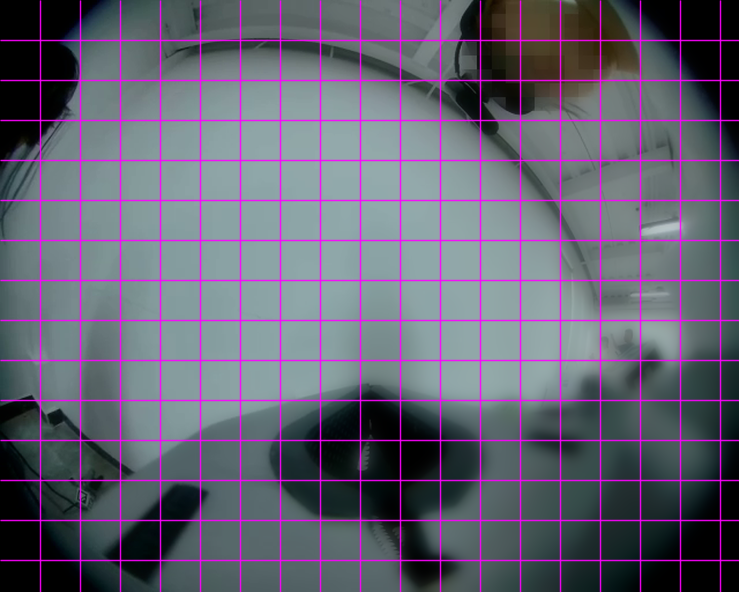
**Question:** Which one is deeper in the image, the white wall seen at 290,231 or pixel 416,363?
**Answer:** Pixel 416,363.

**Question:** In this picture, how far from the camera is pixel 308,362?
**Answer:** 0.497 m.

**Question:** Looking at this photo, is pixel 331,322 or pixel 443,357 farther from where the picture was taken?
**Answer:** Pixel 443,357.

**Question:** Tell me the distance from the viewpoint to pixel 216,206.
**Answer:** 0.421 m.

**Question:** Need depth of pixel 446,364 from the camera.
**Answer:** 0.665 m.

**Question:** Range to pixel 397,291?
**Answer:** 0.611 m.

